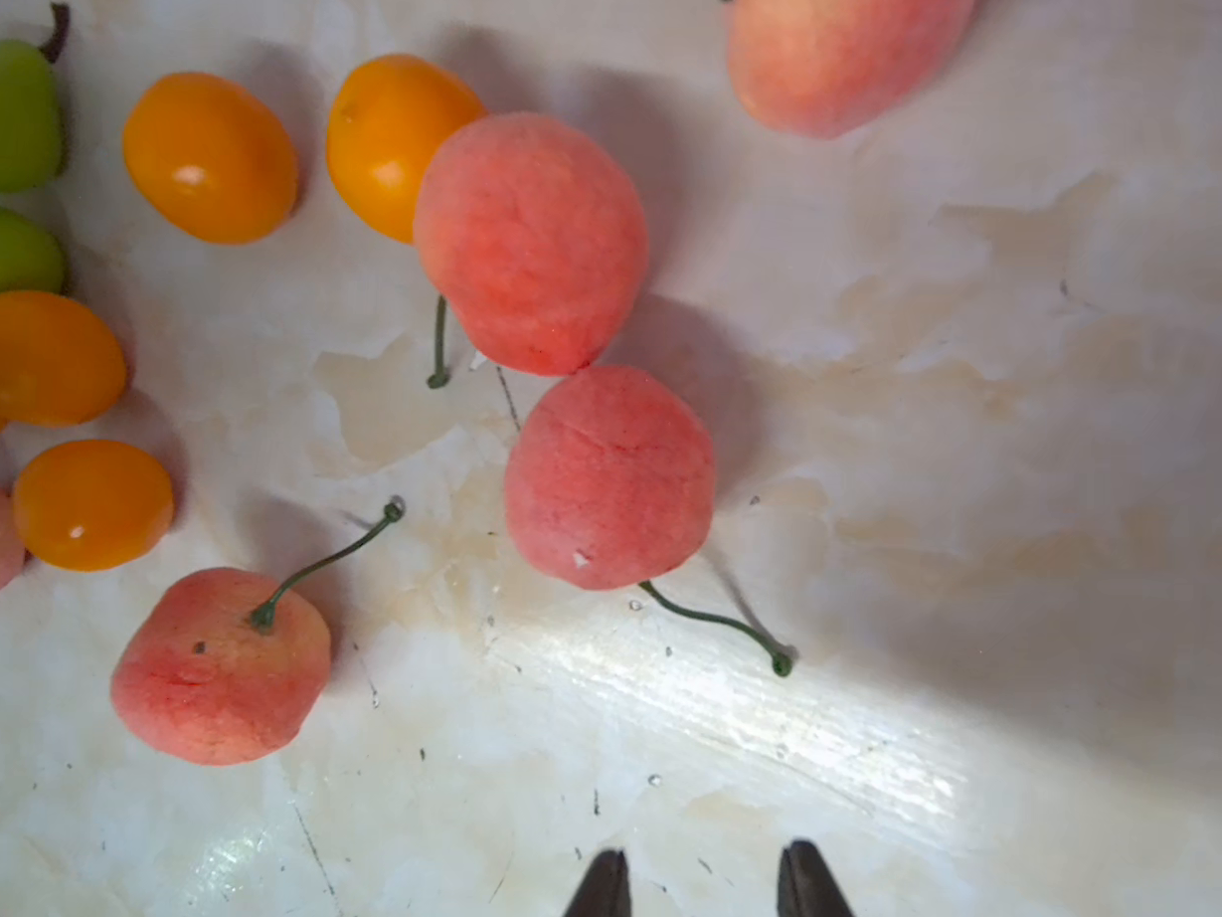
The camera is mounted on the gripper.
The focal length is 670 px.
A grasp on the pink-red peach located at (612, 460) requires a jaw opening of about 0.038 m.
